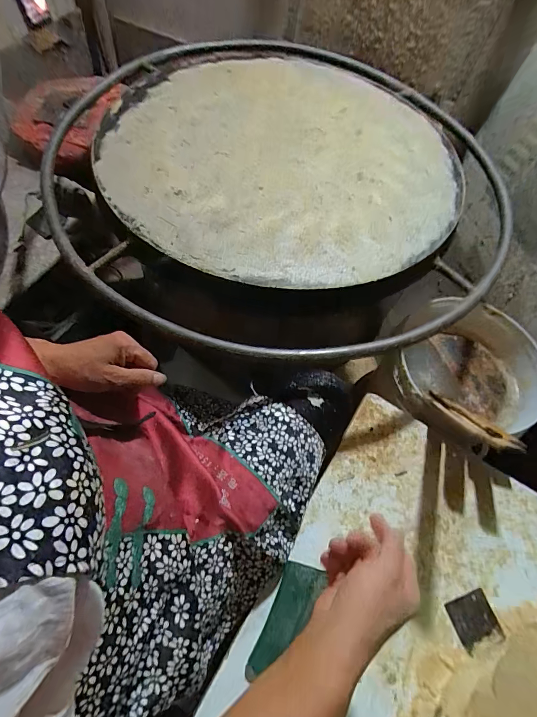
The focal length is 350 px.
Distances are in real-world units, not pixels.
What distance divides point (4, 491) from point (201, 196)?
1.592 feet

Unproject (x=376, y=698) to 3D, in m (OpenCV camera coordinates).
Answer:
(0.131, 0.411, 0.427)

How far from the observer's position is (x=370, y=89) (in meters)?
0.755

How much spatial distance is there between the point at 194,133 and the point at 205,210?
19.7 centimetres

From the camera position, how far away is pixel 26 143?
0.862 metres

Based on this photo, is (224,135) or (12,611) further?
(224,135)

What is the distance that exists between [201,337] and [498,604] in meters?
0.545

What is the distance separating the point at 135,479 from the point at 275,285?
29.2 cm

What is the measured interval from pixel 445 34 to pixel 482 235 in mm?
472

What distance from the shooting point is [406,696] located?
42.9 cm

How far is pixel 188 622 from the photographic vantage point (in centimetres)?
35.3

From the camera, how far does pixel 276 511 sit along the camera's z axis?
0.450 metres

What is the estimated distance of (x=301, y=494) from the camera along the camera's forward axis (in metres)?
0.473

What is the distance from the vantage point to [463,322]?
742mm

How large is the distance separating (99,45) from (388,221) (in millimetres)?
1293

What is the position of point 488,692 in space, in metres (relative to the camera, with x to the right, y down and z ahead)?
(0.259, 0.394, 0.416)

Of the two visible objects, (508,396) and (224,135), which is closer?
(224,135)

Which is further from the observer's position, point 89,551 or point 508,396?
point 508,396

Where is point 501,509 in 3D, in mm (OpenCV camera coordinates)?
(361, 234, 547)

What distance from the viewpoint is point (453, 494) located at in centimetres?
54.9

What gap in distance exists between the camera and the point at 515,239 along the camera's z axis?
851 millimetres

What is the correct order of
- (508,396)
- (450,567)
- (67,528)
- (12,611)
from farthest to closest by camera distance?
(508,396), (450,567), (67,528), (12,611)

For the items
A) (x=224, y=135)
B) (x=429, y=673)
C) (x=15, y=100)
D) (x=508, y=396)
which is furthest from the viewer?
(x=15, y=100)
